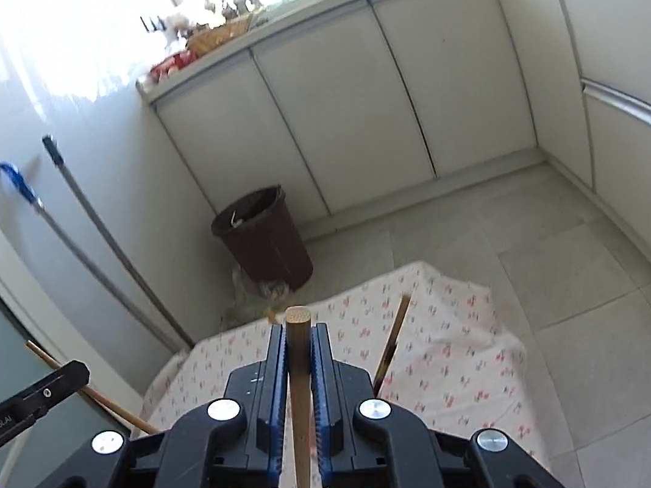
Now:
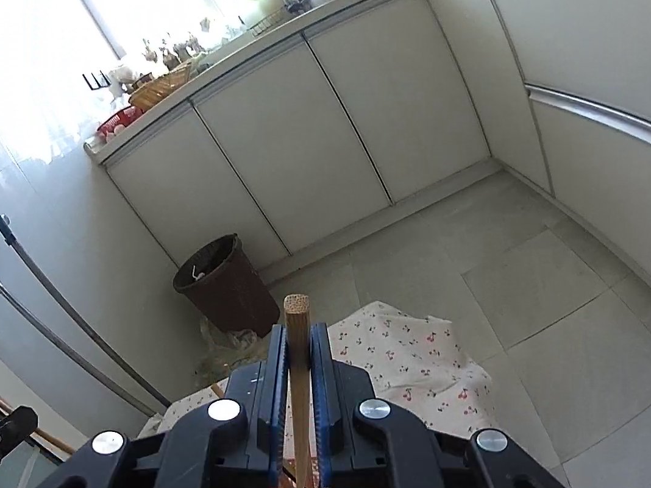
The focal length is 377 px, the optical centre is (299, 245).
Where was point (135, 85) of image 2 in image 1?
[190, 33]
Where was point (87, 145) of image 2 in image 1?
[139, 83]
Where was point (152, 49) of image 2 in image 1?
[211, 0]
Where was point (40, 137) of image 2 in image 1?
[94, 70]
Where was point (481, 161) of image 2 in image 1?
[527, 149]
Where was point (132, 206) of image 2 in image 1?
[178, 148]
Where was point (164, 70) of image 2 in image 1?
[222, 21]
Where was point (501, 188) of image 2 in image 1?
[543, 178]
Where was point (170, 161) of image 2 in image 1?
[223, 107]
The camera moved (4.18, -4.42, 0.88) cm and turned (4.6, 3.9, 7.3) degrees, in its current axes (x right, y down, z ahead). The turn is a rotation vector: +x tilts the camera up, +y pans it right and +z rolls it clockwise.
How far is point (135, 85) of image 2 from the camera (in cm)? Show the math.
In image 1: (190, 33)
Lens distortion: too large to triangulate
Estimated depth ≈ 148.7 cm
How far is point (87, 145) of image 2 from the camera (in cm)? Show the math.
In image 1: (139, 83)
Lens distortion: too large to triangulate
Estimated depth ≈ 111.2 cm
